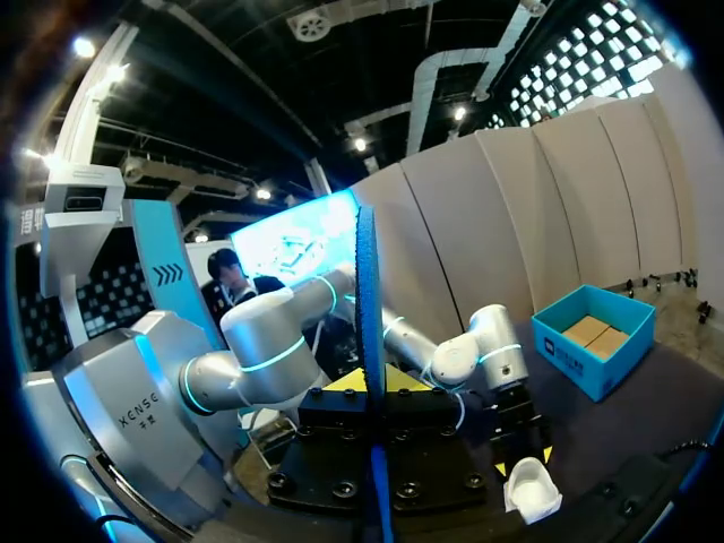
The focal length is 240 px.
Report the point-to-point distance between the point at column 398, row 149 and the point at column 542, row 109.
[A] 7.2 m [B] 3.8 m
[B] 3.8 m
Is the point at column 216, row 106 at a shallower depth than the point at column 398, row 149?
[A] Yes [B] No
[A] Yes
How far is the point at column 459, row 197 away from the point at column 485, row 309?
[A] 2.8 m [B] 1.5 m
[B] 1.5 m
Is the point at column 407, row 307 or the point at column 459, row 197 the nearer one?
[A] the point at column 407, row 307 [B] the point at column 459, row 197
[B] the point at column 459, row 197
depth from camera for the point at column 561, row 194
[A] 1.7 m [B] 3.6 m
[A] 1.7 m
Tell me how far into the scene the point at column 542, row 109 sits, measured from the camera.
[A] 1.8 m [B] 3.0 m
[B] 3.0 m
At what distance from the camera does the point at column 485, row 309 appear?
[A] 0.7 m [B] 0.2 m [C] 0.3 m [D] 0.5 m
[D] 0.5 m
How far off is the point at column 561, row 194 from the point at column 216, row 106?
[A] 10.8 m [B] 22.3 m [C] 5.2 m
[C] 5.2 m
